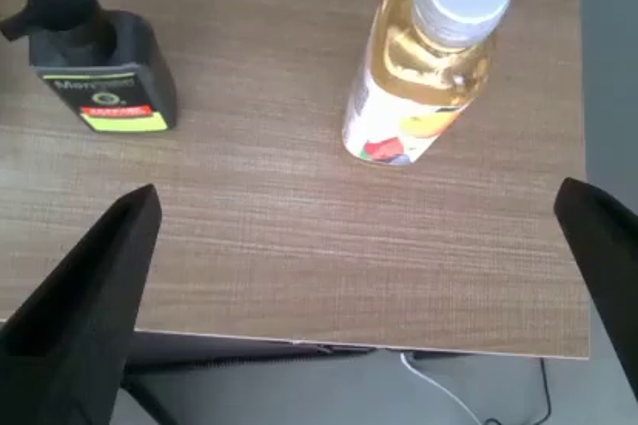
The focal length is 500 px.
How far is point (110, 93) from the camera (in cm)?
30.7
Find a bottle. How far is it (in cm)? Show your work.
Pixel: (421, 77)
Opposite edges: (370, 37), (488, 74)
Apparent size = sqrt((488 - 370)**2 + (74 - 37)**2) = 124 px
True size ~ 6.3 cm
Depth = focal length * true size / apparent size = 500 * 6.3 / 124 = 25.4 cm
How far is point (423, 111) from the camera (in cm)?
26.9
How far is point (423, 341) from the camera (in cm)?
35.9
